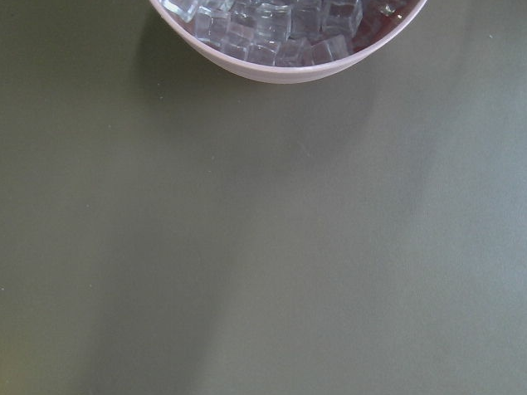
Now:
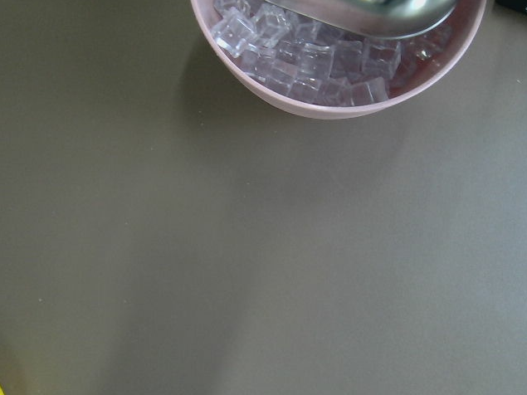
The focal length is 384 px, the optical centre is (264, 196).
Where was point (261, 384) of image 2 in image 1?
[236, 361]
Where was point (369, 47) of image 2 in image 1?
[329, 4]
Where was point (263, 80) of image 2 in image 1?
[218, 45]
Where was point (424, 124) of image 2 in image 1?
[393, 86]
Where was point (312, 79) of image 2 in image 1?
[271, 41]
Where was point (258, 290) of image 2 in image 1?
[229, 266]
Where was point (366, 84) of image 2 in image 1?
[325, 42]
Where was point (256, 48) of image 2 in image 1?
[209, 11]
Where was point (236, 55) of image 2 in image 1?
[187, 19]
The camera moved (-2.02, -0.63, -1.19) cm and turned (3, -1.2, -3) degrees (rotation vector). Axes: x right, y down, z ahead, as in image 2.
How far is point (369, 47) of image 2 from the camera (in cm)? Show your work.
In image 1: (329, 4)
Lens distortion: small
Corrected for the turn = (329, 4) rotated by (-3, 1.2, 3) degrees = (345, 32)
Parallax in x = 345 − 369 = -24 px
Pixels from centre = 345 − 264 = 81 px
Depth = (focal length × move right − pixels from centre × move ahead) / parallax = (384 × (-2.02) − 81 × (-1.19)) / (-24) = (-775.68 − (-96.39)) / (-24) = -679.29 / (-24) = 28.3 cm
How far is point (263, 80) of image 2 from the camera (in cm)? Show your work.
In image 1: (218, 45)
Lens distortion: small
Corrected for the turn = (218, 45) rotated by (-3, 1.2, 3) degrees = (234, 66)
Parallax in x = 234 − 263 = -29 px
Pixels from centre = 234 − 264 = -30 px
Depth = (focal length × move right − pixels from centre × move ahead) / parallax = (384 × (-2.02) − (-30) × (-1.19)) / (-29) = (-775.68 − 35.7) / (-29) = -811.38 / (-29) = 28.0 cm
